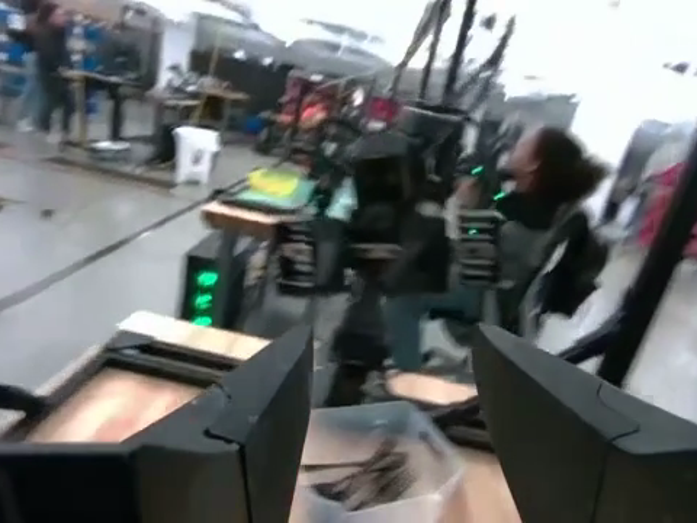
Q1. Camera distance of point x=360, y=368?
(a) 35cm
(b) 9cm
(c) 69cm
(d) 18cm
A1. (c) 69cm

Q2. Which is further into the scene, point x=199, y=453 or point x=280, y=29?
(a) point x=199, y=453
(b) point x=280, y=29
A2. (b) point x=280, y=29

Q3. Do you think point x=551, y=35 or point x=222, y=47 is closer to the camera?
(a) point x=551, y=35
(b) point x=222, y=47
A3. (a) point x=551, y=35

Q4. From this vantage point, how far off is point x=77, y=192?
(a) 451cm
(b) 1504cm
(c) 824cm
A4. (a) 451cm

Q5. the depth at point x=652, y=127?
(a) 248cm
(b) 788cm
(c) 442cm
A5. (c) 442cm

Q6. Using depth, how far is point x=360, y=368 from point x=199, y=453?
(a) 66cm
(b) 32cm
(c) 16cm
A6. (a) 66cm

